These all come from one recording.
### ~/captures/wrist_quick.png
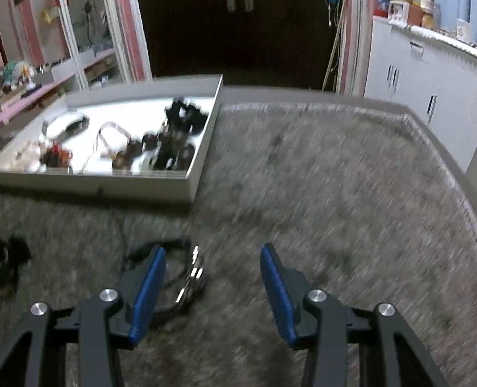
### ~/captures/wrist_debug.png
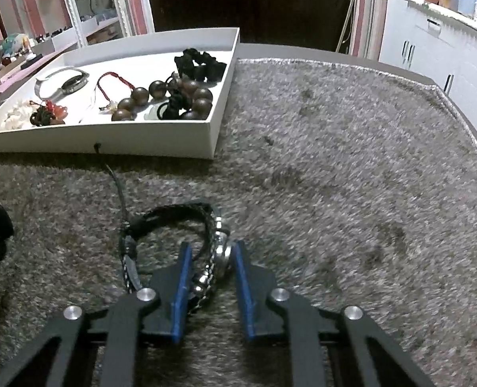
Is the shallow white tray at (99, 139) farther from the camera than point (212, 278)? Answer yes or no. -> Yes.
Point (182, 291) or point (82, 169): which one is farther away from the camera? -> Point (82, 169).
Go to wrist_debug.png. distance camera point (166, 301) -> Around 2.9 inches.
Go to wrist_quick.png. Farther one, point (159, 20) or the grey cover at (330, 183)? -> Point (159, 20).
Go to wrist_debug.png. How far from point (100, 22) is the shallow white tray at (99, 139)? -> Around 80.9 inches.
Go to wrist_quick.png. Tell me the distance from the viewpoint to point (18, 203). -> Around 8.4 inches.
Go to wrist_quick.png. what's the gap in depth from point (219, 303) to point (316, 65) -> Around 56.2 inches.
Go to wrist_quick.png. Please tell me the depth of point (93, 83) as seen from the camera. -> Around 65.1 inches.
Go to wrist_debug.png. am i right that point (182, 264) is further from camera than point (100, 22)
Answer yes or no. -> No.
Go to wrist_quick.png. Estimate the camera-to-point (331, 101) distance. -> Around 15.0 inches.
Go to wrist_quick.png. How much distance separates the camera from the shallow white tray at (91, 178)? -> Around 8.0 inches.
